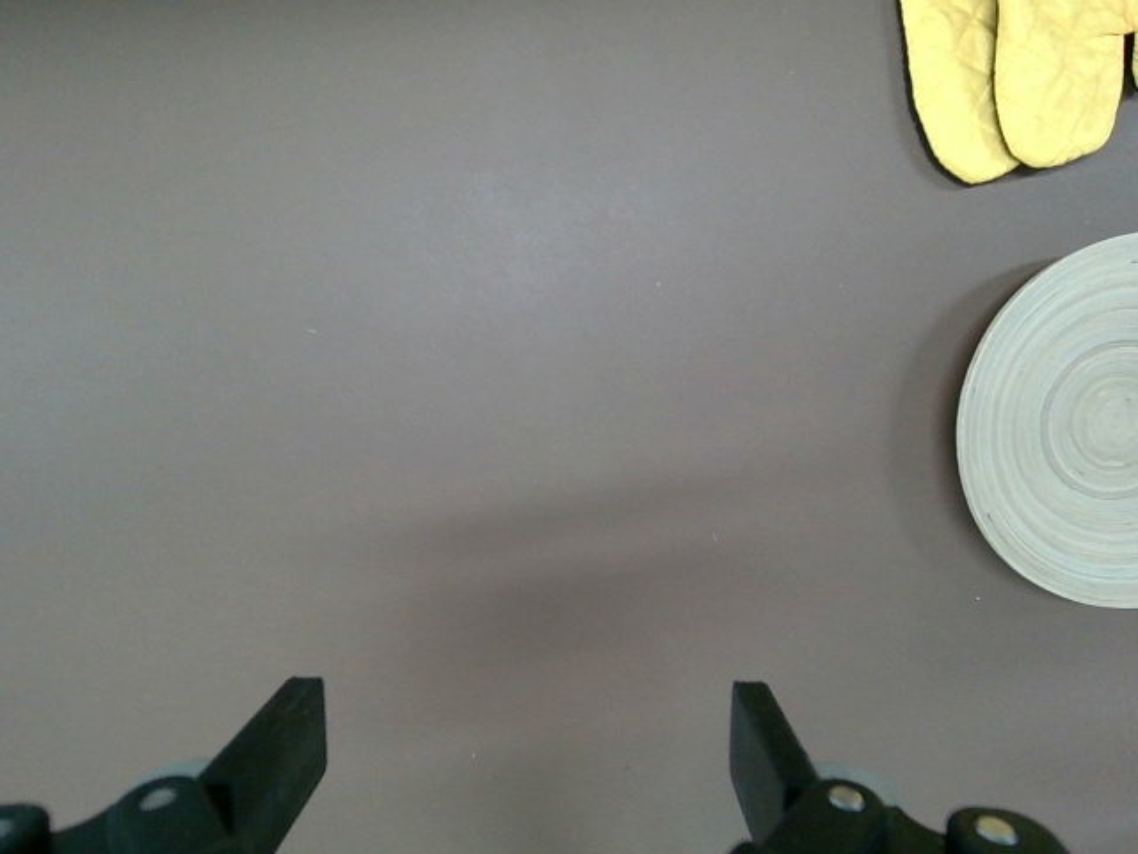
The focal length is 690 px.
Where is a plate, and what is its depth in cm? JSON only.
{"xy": [1049, 399], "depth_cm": 55.1}
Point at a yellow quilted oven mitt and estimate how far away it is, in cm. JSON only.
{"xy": [950, 34], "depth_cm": 52.2}
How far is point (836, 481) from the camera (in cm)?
57.1
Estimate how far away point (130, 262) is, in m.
0.540
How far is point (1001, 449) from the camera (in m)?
0.553
